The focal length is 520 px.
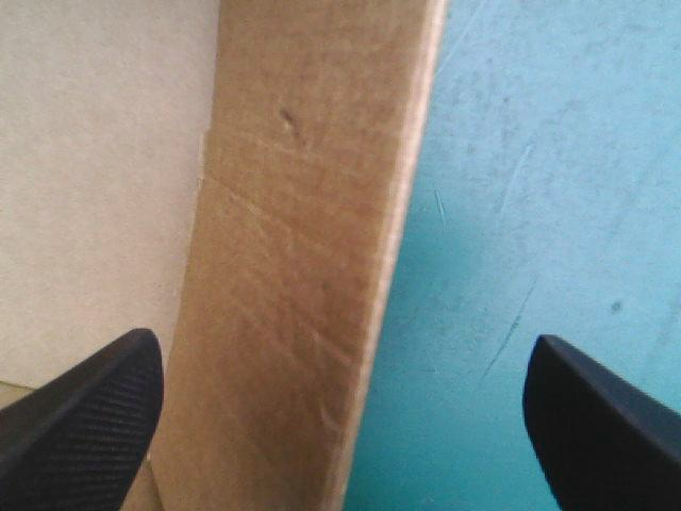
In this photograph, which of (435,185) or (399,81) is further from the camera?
(435,185)

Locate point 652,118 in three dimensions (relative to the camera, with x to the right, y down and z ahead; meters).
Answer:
(0.109, -0.039, 0.184)

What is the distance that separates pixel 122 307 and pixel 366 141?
150 mm

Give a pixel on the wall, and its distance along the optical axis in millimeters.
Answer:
(310, 213), 107 millimeters

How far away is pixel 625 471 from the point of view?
0.276ft

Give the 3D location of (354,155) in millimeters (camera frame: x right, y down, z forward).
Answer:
(3, -14, 95)

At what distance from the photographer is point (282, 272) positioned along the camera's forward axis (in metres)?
0.116

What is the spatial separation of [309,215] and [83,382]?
51 mm

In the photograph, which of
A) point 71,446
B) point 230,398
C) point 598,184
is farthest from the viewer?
point 598,184

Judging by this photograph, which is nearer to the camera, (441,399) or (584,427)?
(584,427)

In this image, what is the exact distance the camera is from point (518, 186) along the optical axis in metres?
0.191

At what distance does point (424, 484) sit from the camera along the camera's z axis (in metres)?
0.215

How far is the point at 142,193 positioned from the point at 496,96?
133 millimetres

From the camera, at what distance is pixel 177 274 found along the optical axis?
20.0cm

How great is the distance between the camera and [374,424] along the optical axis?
21.1cm

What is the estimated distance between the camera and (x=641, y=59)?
0.180m

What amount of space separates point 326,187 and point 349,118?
0.047ft

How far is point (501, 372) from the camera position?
20.4 cm
